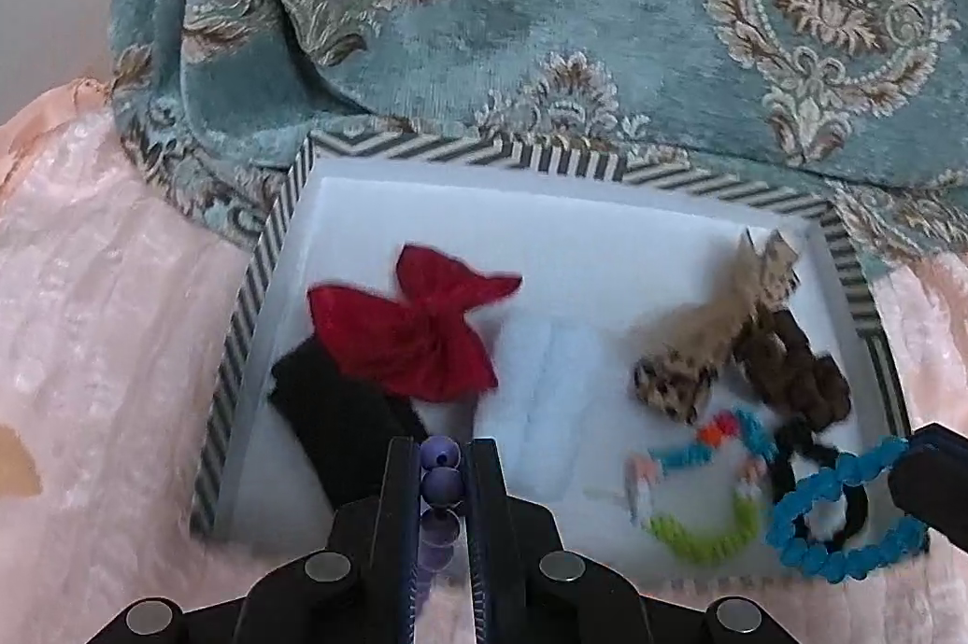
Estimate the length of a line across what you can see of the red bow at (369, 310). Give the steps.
Actual size ~ 7.2 cm
Endpoints: (309, 296), (480, 337)
Apparent size = sqrt((480 - 309)**2 + (337 - 296)**2) = 176 px
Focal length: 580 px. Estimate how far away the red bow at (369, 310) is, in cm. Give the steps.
Depth = focal length * actual size / apparent size = 580 * 7.2 / 176 = 23.7 cm
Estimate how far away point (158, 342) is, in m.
0.264
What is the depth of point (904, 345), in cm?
28.1
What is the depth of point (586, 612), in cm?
6.9
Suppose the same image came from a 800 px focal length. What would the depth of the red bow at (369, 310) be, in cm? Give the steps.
Depth = focal length * actual size / apparent size = 800 * 7.2 / 176 = 32.7 cm
